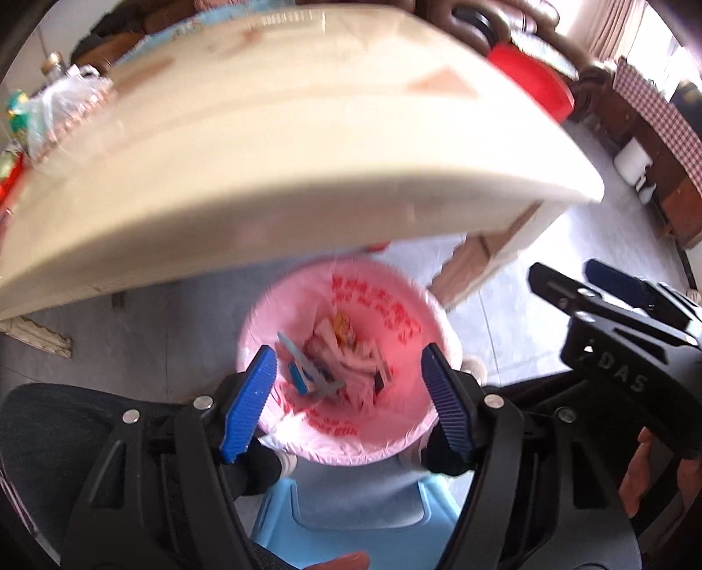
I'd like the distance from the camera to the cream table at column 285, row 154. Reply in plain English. The camera is 162 millimeters from the cream table at column 285, row 154.
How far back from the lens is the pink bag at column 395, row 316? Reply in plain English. 405 millimeters or so.
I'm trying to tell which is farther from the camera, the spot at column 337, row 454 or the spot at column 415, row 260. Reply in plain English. The spot at column 415, row 260 sits farther back.
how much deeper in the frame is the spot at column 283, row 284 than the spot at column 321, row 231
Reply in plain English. About 143 millimeters further away.
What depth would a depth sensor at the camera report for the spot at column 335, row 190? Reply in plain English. Maybe 159 millimeters.
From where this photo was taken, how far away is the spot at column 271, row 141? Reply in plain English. Somewhere near 168 millimeters.
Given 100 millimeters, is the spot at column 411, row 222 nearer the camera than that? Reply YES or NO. NO.
